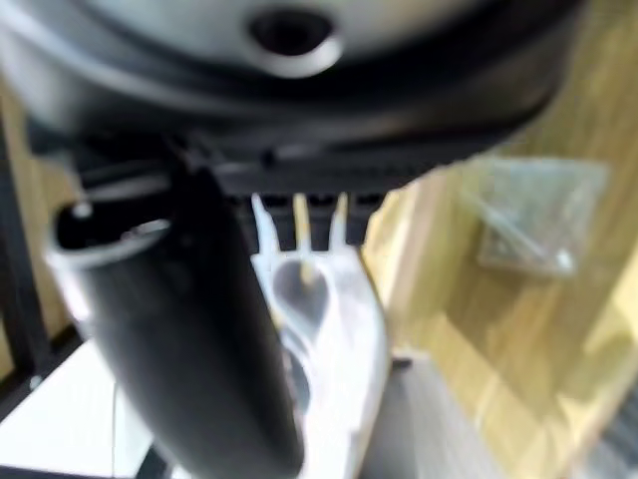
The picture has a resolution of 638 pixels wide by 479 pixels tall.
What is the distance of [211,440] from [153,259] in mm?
56

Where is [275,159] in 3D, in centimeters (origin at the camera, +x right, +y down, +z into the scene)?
(-0.9, -1.9, 6.5)

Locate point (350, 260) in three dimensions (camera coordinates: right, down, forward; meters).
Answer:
(0.020, 0.007, 0.185)

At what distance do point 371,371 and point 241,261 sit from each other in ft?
0.445

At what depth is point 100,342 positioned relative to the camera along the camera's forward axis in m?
0.068

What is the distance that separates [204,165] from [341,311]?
0.441 feet

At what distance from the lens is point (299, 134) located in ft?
0.188

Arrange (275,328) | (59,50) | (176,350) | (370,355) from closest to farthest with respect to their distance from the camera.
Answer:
(59,50), (176,350), (275,328), (370,355)

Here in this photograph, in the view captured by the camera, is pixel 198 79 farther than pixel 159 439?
No

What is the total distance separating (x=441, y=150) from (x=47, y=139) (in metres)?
0.077

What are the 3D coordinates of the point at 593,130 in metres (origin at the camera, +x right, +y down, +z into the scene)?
(0.201, -0.087, 0.218)

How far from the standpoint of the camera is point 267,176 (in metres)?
0.071

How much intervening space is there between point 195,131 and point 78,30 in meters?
0.020

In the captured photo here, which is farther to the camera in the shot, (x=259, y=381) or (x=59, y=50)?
(x=259, y=381)

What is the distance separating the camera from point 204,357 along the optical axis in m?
0.071

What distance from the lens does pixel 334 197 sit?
0.102 metres

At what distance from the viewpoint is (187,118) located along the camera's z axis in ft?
0.176

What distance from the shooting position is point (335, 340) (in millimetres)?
186

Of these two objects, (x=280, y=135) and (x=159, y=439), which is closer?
(x=280, y=135)

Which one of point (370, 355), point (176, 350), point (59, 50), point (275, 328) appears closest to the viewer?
point (59, 50)

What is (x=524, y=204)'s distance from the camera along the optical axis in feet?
0.853

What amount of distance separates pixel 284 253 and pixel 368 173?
0.135m

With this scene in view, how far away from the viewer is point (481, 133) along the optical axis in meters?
0.061
